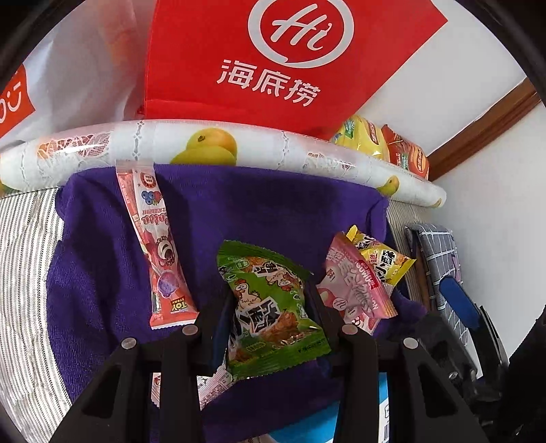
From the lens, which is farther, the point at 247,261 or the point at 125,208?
the point at 125,208

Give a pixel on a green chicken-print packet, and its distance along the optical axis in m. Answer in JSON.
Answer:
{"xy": [273, 310], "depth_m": 0.089}

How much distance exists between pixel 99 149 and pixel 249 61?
0.137 m

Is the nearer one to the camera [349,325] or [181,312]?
[349,325]

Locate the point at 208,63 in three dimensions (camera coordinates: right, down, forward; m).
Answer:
(-0.049, -0.142, 0.122)

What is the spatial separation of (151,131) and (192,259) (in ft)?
0.348

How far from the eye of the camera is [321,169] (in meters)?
0.198

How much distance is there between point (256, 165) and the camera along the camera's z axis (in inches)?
6.80

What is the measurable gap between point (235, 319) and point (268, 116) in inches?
7.47

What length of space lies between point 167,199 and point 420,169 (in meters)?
0.510

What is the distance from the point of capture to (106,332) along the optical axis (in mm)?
101

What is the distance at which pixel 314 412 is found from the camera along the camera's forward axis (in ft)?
0.371

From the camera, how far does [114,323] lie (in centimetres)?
11.1

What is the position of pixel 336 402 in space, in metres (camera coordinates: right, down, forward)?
(0.053, 0.131, 0.121)

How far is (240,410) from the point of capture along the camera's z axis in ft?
0.380

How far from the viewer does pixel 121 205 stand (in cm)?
13.3

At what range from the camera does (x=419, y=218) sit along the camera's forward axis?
0.380 meters

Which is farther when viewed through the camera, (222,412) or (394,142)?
(394,142)
